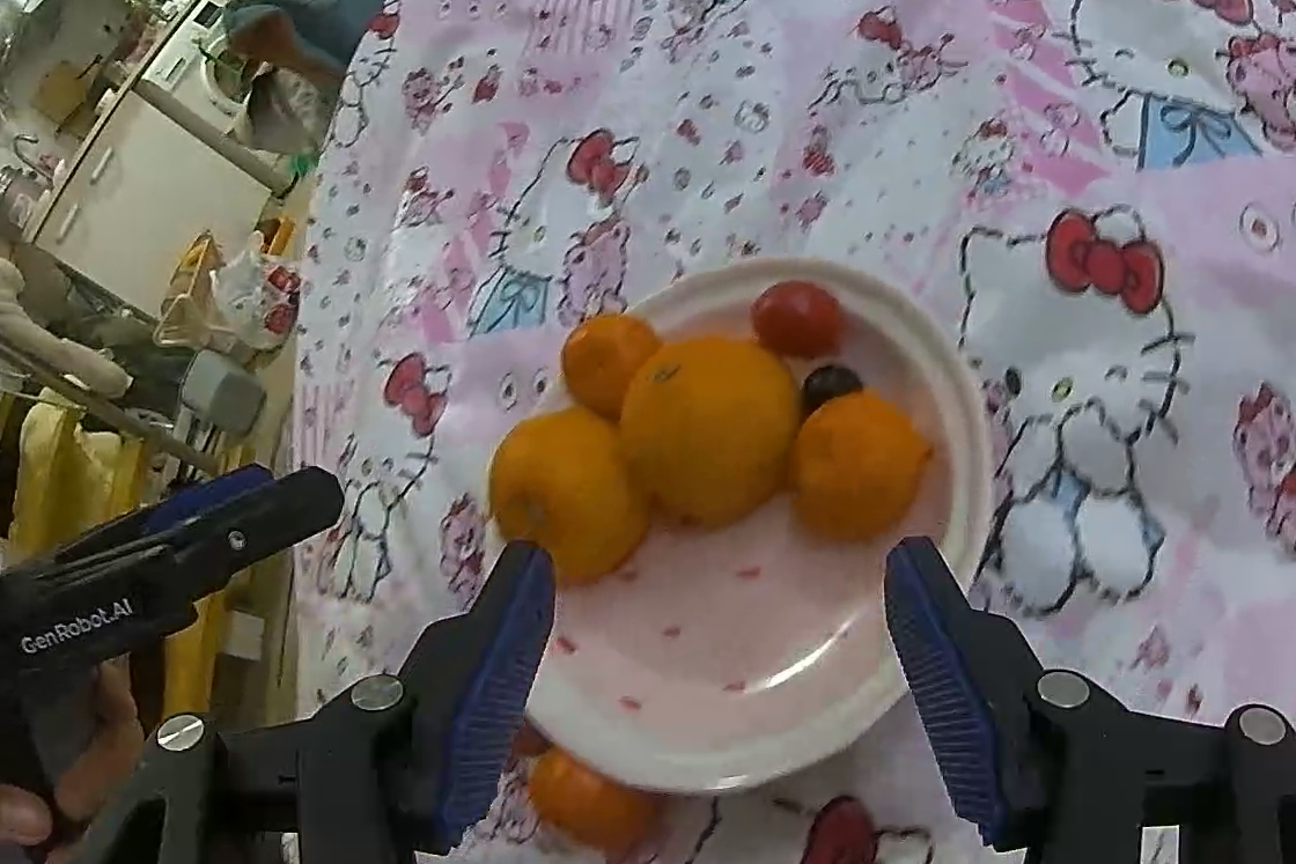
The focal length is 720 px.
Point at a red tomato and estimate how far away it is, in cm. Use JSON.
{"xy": [795, 316], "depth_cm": 24.7}
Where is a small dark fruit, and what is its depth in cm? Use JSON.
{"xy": [827, 383], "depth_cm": 24.1}
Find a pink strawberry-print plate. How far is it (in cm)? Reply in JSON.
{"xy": [731, 661], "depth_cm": 23.1}
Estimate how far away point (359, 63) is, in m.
0.466
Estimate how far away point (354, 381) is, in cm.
40.1
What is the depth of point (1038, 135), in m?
0.245
